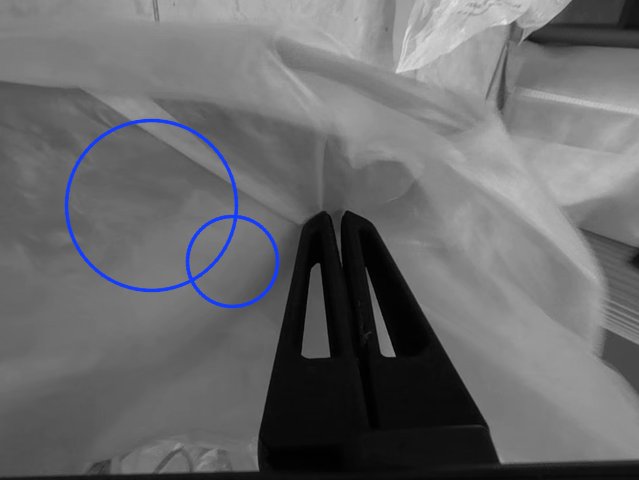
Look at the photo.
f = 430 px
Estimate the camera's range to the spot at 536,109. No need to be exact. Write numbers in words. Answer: Fifty-four centimetres.
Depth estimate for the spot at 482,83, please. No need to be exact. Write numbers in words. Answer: Fifty-seven centimetres.
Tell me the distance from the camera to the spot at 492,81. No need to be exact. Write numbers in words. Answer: Fifty-eight centimetres.
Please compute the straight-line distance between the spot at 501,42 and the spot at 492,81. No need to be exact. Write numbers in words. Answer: Five centimetres.
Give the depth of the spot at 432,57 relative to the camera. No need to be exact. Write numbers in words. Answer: Forty-three centimetres.
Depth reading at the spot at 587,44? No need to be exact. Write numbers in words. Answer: Fifty-one centimetres.
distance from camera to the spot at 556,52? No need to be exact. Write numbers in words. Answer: Fifty-two centimetres.
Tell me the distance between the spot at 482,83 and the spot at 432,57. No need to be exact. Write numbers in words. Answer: Eighteen centimetres.
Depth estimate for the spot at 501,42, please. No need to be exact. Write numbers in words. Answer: Fifty-five centimetres.
